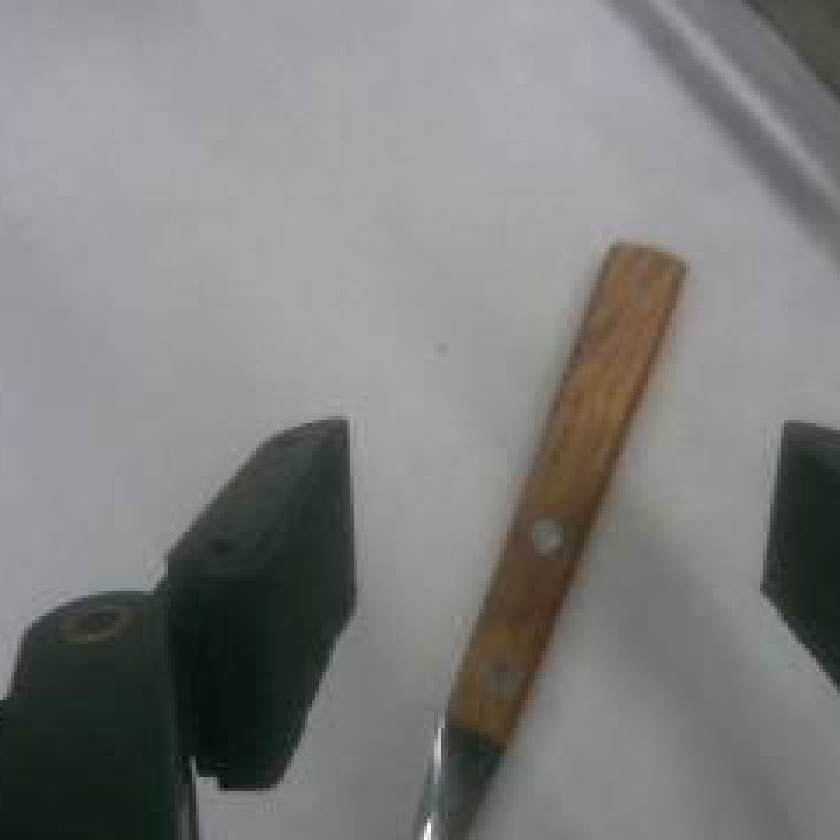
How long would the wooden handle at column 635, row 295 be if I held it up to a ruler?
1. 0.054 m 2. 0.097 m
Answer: 2
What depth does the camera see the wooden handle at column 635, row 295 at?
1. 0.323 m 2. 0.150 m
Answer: 2
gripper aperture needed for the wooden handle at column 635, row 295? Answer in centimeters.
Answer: 1.3 cm
